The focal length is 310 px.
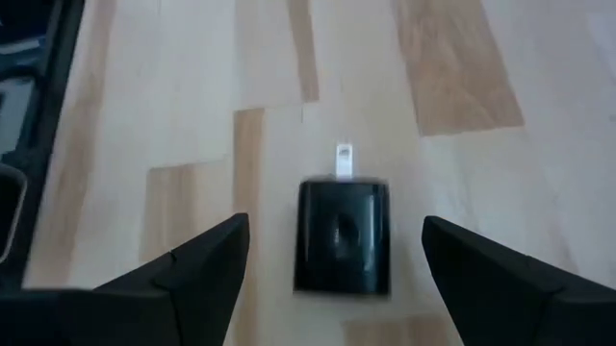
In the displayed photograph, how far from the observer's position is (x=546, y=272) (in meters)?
0.066

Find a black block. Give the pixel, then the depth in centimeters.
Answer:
(343,235), 10.1 centimeters

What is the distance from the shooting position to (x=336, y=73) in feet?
0.523

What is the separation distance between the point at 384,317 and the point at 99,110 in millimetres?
177

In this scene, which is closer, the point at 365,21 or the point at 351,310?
the point at 351,310

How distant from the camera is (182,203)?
0.146 meters

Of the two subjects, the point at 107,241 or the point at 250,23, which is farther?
the point at 250,23

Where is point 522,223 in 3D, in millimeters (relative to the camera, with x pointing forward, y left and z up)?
(126, -87, -20)

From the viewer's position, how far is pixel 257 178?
14.6 centimetres

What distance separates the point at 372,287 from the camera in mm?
97

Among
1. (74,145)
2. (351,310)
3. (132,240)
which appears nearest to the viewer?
(351,310)

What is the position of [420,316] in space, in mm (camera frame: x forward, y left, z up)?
(119, -43, -55)

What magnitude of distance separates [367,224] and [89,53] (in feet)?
0.630

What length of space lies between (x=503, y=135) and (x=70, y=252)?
206 mm

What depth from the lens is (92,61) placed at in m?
0.182

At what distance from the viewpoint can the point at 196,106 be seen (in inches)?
6.41

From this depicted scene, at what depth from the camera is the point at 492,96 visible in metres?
0.145

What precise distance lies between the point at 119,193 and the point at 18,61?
0.390 ft
